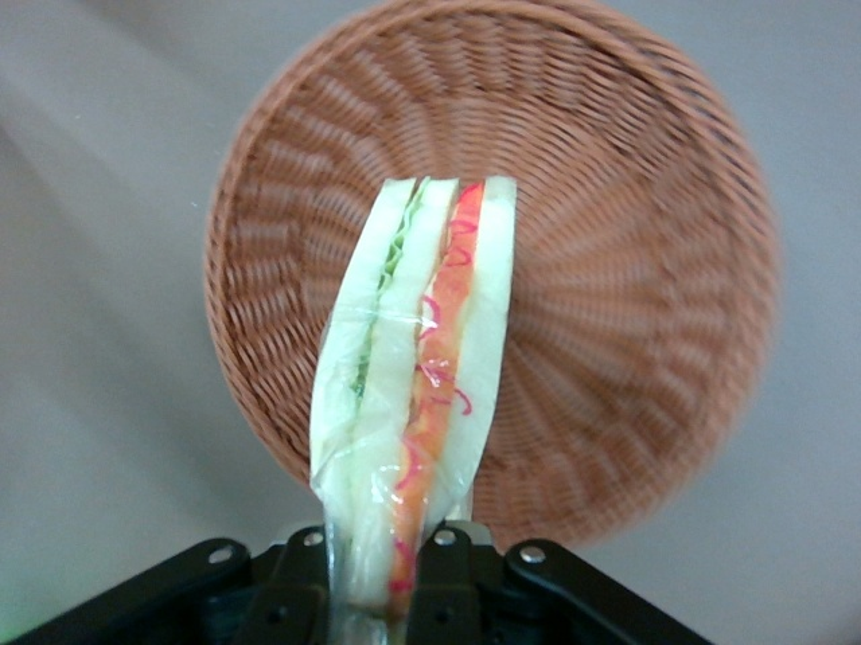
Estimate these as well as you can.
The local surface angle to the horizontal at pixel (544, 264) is 2 deg.
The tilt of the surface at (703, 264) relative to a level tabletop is 57 deg.
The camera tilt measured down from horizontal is 73 deg.
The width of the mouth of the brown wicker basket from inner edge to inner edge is 0.270 m.
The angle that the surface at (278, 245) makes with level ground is 57 deg.
